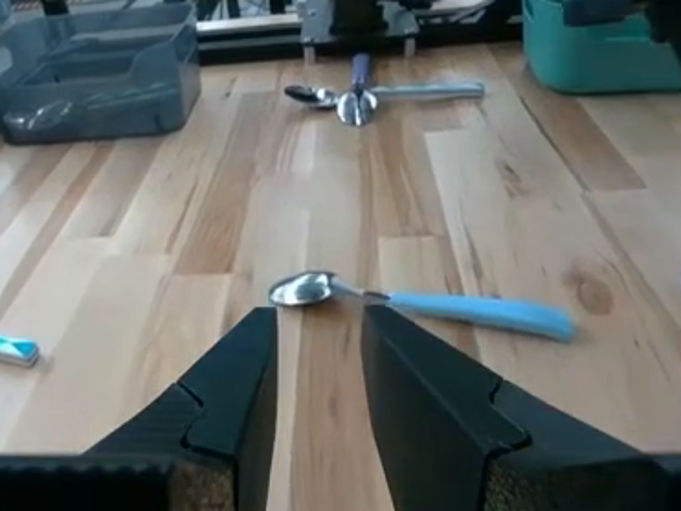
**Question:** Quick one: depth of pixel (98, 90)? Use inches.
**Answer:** 19.5 inches from the camera.

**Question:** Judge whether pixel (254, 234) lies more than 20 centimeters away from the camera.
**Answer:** yes

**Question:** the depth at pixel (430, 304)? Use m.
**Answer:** Around 0.318 meters.

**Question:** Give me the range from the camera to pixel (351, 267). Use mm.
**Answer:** The depth is 359 millimeters.

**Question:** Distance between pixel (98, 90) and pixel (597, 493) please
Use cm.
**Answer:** Looks like 53.1 centimeters.

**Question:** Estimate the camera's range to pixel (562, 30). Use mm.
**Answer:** About 495 millimeters.

